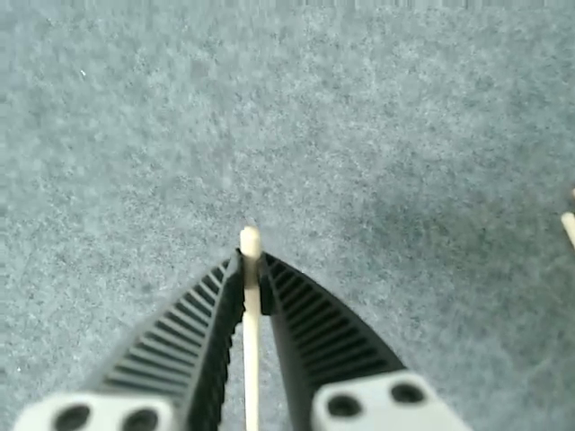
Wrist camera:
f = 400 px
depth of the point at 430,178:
8.3 in
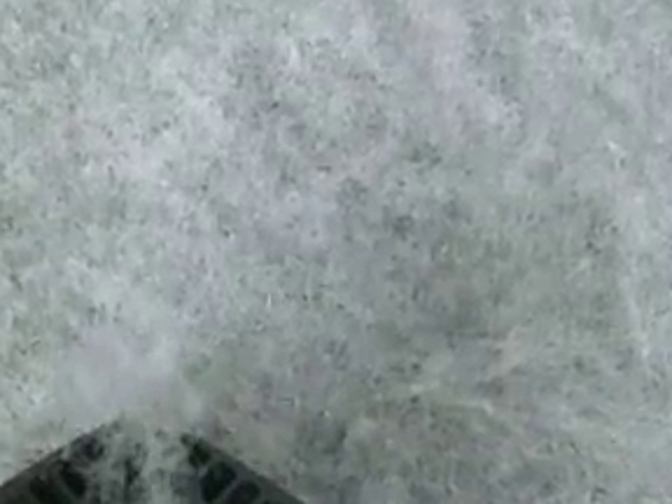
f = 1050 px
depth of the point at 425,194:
7.4 in
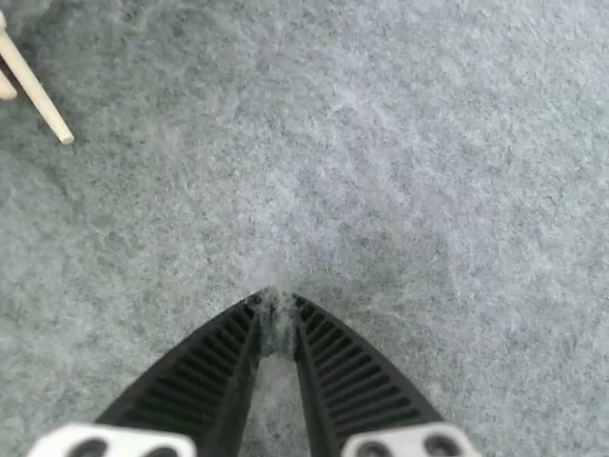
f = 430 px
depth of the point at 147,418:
3.2 in
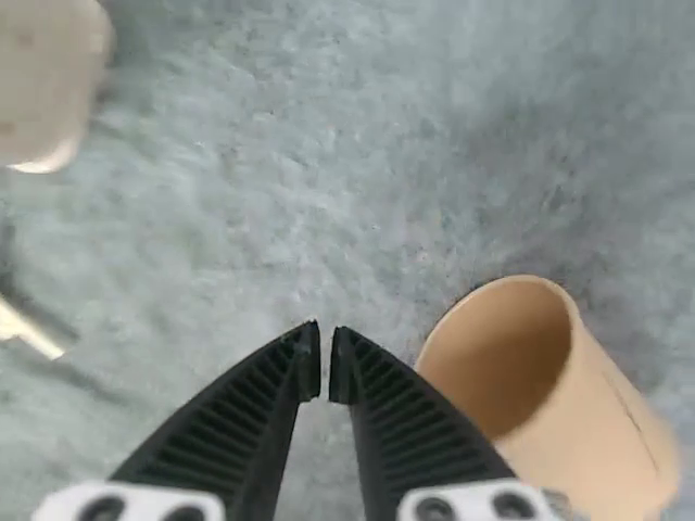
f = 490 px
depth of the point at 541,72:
8.0 in
